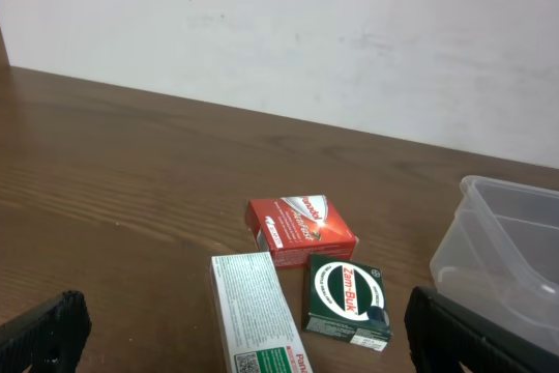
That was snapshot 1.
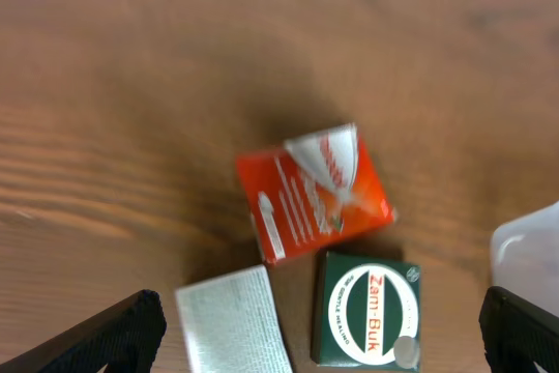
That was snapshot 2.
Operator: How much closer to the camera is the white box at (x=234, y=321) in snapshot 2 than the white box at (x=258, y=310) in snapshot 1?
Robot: 6.3 cm
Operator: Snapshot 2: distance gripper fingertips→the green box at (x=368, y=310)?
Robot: About 11.3 cm
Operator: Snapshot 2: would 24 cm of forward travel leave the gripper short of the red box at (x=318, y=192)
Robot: No
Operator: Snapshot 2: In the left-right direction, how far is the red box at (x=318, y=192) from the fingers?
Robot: Right by 0.2 cm
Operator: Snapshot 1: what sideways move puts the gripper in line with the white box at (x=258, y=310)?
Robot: Right by 1.3 cm
